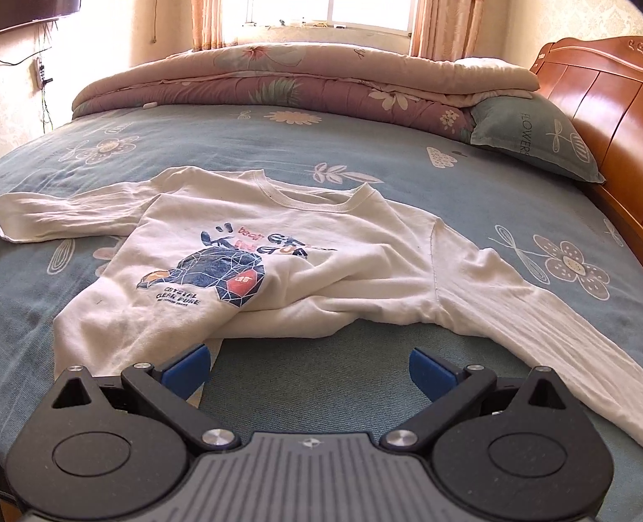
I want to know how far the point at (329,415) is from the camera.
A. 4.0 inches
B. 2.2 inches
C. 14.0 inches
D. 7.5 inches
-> D.
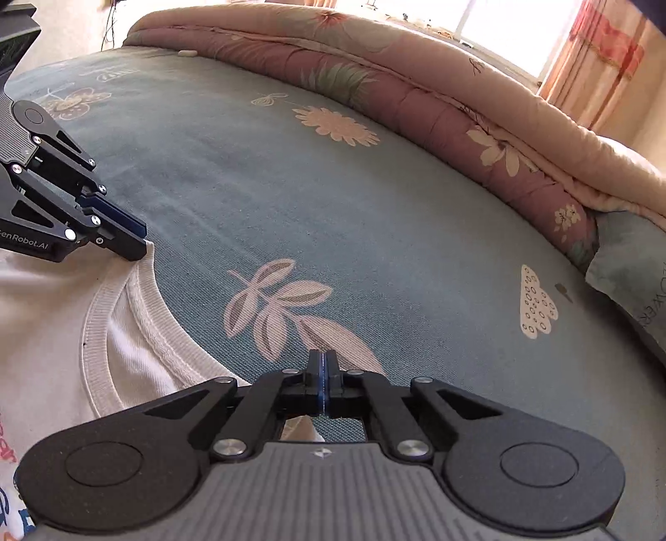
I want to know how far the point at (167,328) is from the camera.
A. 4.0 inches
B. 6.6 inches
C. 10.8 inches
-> B.
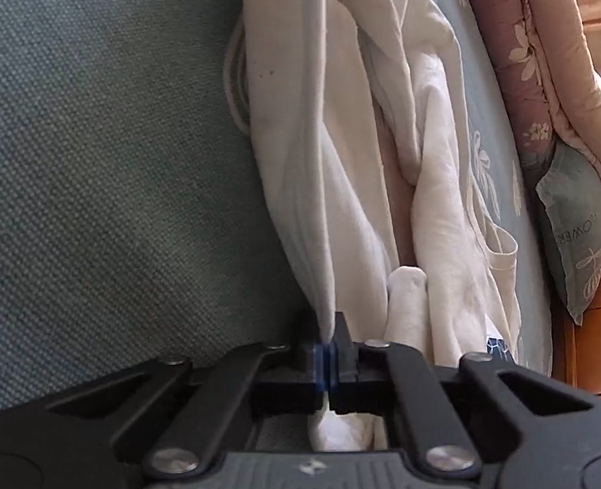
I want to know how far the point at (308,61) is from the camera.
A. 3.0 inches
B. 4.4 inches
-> B.
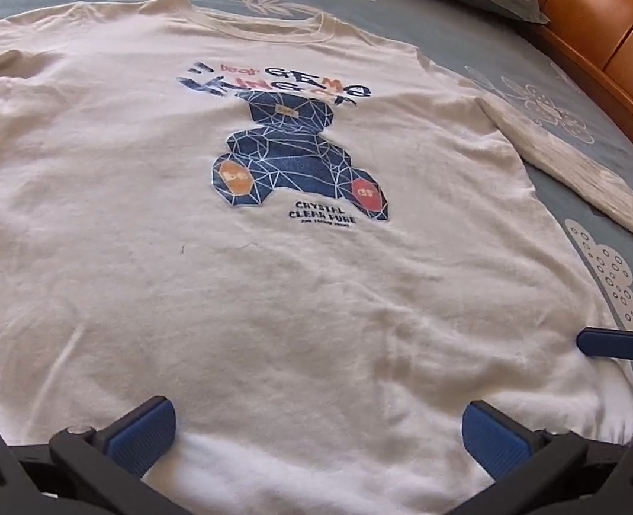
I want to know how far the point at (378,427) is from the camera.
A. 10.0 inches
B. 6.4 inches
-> B.
